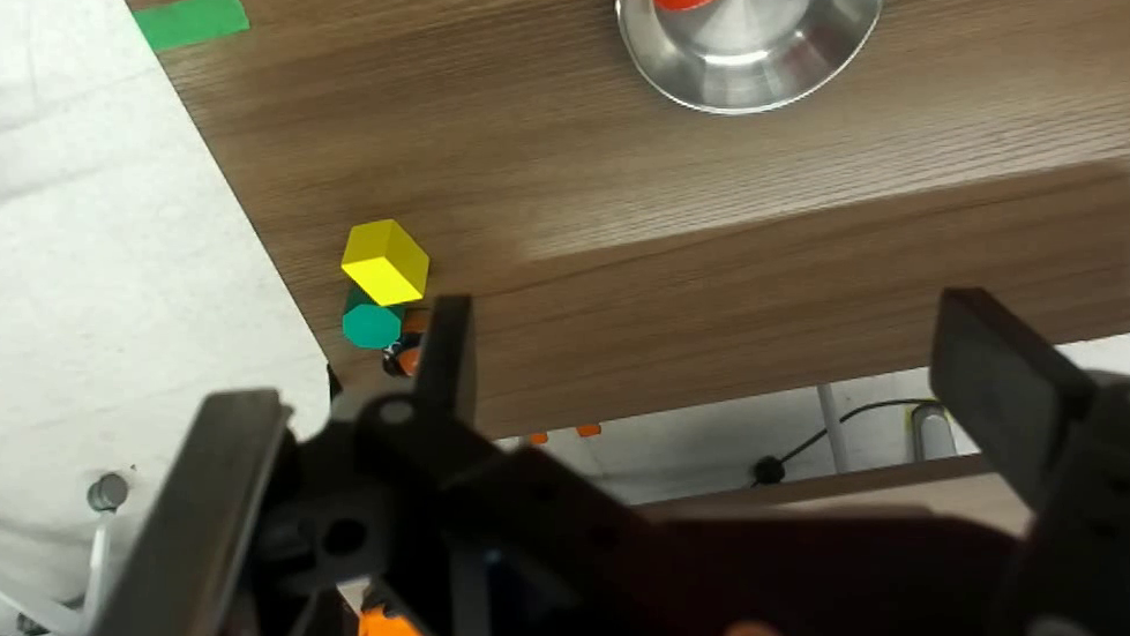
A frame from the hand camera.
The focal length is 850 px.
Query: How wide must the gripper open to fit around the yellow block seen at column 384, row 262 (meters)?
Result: 0.044 m
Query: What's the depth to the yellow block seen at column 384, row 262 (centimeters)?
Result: 51.0 cm
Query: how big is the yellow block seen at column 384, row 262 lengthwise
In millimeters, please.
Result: 62 mm
